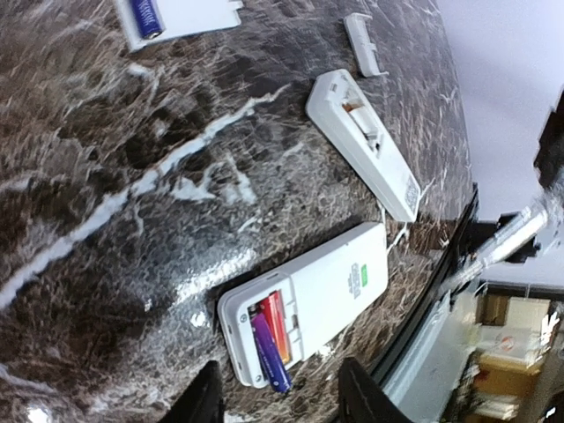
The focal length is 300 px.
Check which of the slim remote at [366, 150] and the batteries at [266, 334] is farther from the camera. the slim remote
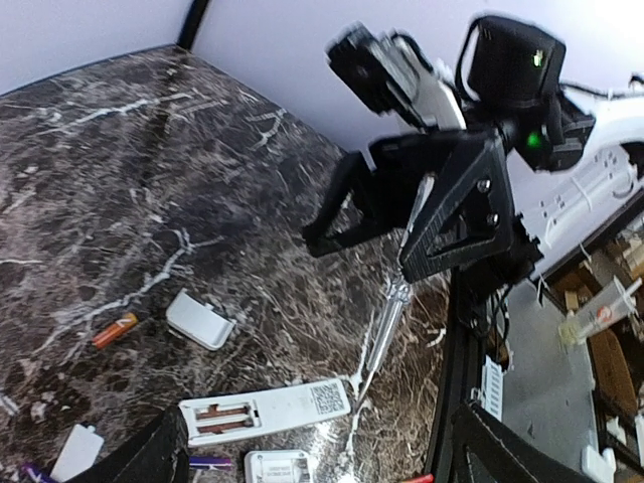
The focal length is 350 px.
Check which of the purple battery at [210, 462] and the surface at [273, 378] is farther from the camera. the surface at [273, 378]
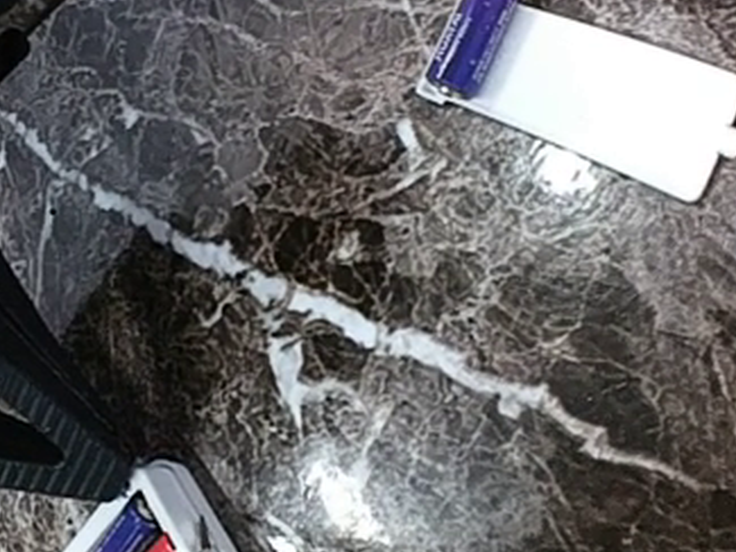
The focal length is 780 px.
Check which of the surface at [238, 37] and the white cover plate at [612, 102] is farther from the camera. the surface at [238, 37]
